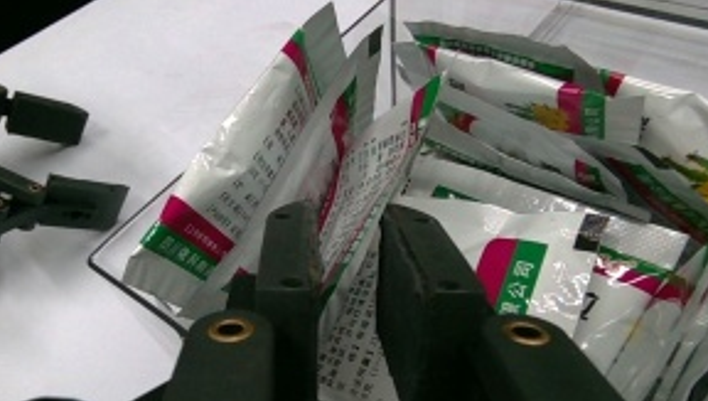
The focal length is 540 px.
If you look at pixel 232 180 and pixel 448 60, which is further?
pixel 448 60

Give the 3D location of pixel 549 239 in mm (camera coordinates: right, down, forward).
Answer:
(58, 12, 165)

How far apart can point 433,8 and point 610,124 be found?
0.226 feet

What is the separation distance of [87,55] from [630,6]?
357 millimetres

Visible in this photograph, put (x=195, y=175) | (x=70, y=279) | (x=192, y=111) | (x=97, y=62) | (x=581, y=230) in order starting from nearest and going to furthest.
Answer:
1. (x=195, y=175)
2. (x=581, y=230)
3. (x=70, y=279)
4. (x=192, y=111)
5. (x=97, y=62)

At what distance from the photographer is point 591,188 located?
0.589ft

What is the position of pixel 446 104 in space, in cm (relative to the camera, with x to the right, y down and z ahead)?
(3.1, -3.3, 19.1)

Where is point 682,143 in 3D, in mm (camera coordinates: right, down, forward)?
(98, -17, 170)

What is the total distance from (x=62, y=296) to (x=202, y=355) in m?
0.21

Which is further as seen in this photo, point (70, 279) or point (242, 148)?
point (70, 279)

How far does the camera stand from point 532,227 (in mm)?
168

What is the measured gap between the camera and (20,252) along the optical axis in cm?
25.3

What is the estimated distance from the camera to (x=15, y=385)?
0.20 m

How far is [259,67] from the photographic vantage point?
1.149ft

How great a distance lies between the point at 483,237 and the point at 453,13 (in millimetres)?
77

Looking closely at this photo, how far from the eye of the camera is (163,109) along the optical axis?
0.33 meters

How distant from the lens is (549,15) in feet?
0.56

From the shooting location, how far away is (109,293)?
23.4 centimetres

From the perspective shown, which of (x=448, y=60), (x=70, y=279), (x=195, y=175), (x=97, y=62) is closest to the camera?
(x=195, y=175)

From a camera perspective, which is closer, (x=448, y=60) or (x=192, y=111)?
(x=448, y=60)

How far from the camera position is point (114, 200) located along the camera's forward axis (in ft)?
0.81

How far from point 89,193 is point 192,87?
126 millimetres

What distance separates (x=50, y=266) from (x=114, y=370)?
7.3cm
